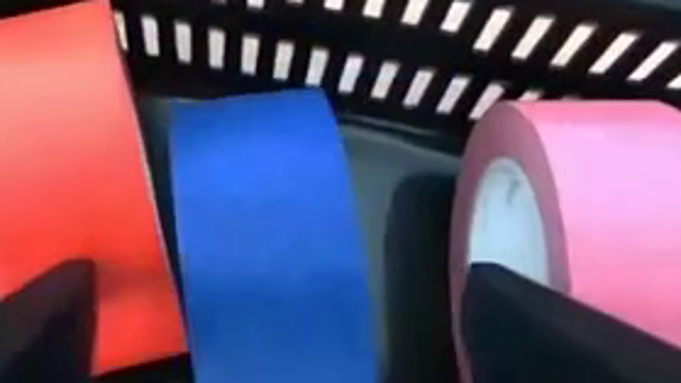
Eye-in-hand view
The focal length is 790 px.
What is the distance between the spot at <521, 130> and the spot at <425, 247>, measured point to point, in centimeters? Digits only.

4.9

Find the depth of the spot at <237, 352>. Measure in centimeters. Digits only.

10.8

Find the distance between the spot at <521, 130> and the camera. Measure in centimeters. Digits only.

12.9

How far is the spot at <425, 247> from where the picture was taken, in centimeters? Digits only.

17.2

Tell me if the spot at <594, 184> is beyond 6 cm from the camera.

Yes

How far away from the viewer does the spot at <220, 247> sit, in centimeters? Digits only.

10.8

